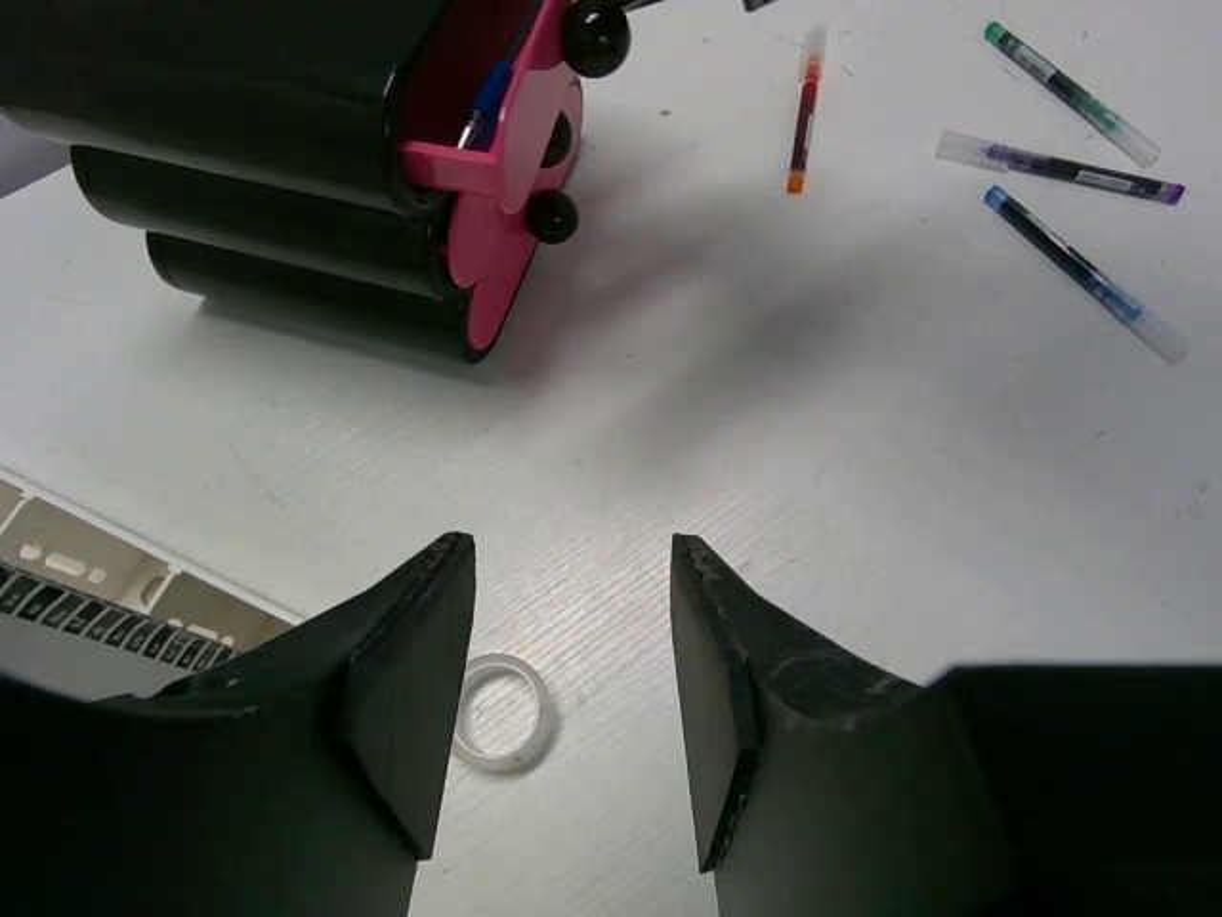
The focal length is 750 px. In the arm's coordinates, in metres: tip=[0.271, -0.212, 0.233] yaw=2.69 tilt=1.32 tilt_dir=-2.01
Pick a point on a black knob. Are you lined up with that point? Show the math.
Black knob: at (596, 37)
Going straight down, the gripper lands at: (605, 701)
Gap right in the picture: about 0.002 m
Gap up in the picture: about 0.237 m
Picture right, in the arm's axes = (cos(yaw), sin(yaw)) = (cos(2.69), sin(2.69)) = (-0.900, 0.436)
Picture up, in the arm's axes = (-sin(yaw), cos(yaw)) = (-0.436, -0.900)
Move = gap right * picture right + gap up * picture up = 0.002 * (-0.900, 0.436) + 0.237 * (-0.436, -0.900) = (-0.105, -0.212) m
Goal = tip + move = (0.271, -0.212) + (-0.105, -0.212) = (0.166, -0.424) m
Length of the move = sqrt((-0.105)^2 + (-0.212)^2) = 0.237 m
Lined up (within 0.02 m)? 0.237 >= 0.02, so no
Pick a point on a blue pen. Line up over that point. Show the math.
Blue pen: at (1131, 314)
Going straight down, the gripper lands at: (605, 701)
Gap right in the picture: about 0.295 m
Gap up in the picture: about 0.205 m
Picture right, in the arm's axes = (cos(yaw), sin(yaw)) = (cos(2.69), sin(2.69)) = (-0.900, 0.436)
Picture up, in the arm's axes = (-sin(yaw), cos(yaw)) = (-0.436, -0.900)
Move = gap right * picture right + gap up * picture up = 0.295 * (-0.900, 0.436) + 0.205 * (-0.436, -0.900) = (-0.355, -0.056) m
Goal = tip + move = (0.271, -0.212) + (-0.355, -0.056) = (-0.084, -0.268) m
Length of the move = sqrt((-0.355)^2 + (-0.056)^2) = 0.359 m
Lined up already (within 0.02 m)? 0.359 >= 0.02, so no
